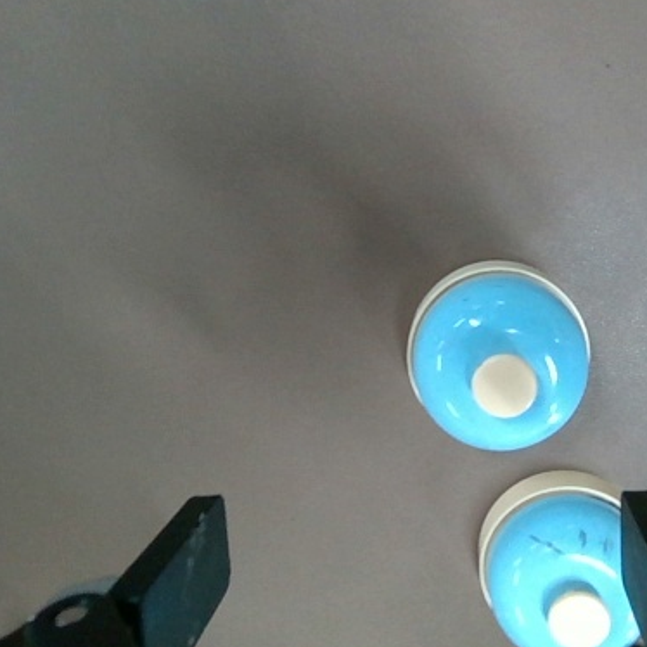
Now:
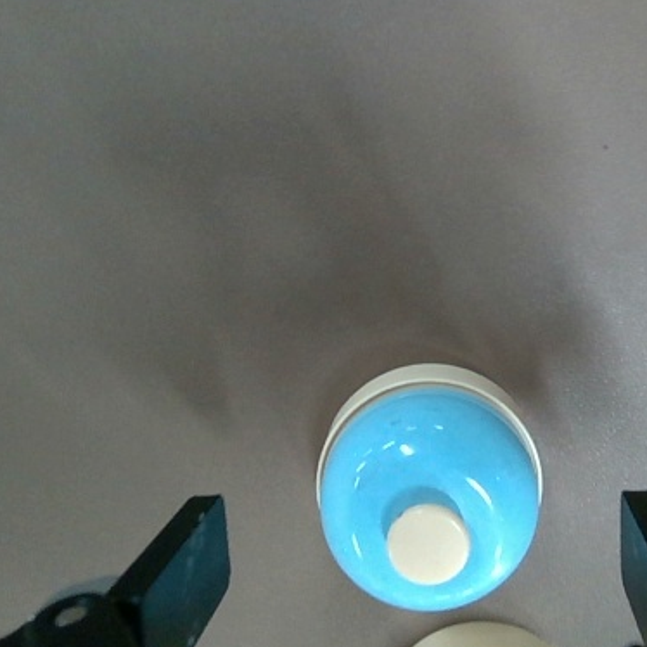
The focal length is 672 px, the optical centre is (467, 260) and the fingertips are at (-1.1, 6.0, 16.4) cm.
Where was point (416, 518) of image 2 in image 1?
[492, 365]
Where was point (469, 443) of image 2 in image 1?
[525, 309]
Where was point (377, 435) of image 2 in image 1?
[451, 316]
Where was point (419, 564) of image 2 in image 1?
[500, 402]
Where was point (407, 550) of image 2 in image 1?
[489, 392]
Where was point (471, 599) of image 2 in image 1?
[544, 435]
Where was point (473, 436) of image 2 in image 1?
[527, 304]
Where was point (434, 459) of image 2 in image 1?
[499, 324]
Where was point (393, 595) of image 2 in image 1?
[482, 437]
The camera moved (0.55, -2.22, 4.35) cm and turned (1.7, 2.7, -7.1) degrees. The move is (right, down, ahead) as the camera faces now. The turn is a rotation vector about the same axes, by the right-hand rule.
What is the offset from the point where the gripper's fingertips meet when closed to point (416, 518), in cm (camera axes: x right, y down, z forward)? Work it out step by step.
Match in image 1: (492, 365)
Lens distortion: small
Corrected for the turn = (492, 365) rotated by (-1.7, -2.7, 7.1) degrees = (446, 386)
Shift in y = 386 - 518 = -132 px
Pixels from centre = 386 - 260 = 126 px
Depth = (focal length · move down - pixels from centre · move ahead) / shift = (672 · (-2.22) - 126 · 4.35) / (-132) = (-1491.84 - 548.1) / (-132) = -2039.94 / (-132) = 15.5 cm
Right of the camera = (x - centre x) · depth / focal length = (416 - 467) · 15.5 / 672 = -1.2 cm
Down from the camera = (y - centre y) · depth / focal length = (518 - 260) · 15.5 / 672 = 6.0 cm
Offset = (right, down, depth) - fingertips = (-1.2, 6.0, 15.5) - (-1.1, 6.0, 16.4) = (-0.1, 0.0, -0.9) cm
Between the fingers? yes
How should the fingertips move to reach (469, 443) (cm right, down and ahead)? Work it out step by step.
Match in image 1: (525, 309)
Lens distortion: small
Corrected for the turn = (525, 309) rotated by (-1.7, -2.7, 7.1) degrees = (486, 334)
Shift in y = 334 - 443 = -109 px
Pixels from centre = 334 - 260 = 74 px
Depth = (focal length · move down - pixels from centre · move ahead) / shift = (672 · (-2.22) - 74 · 4.35) / (-109) = (-1491.84 - 321.9) / (-109) = -1813.74 / (-109) = 16.6 cm
Right of the camera = (x - centre x) · depth / focal length = (469 - 467) · 16.6 / 672 = 0.0 cm
Down from the camera = (y - centre y) · depth / focal length = (443 - 260) · 16.6 / 672 = 4.5 cm
Offset = (right, down, depth) - fingertips = (0.0, 4.5, 16.6) - (-1.1, 6.0, 16.4) = (1.1, -1.5, 0.2) cm
Between the fingers? maybe
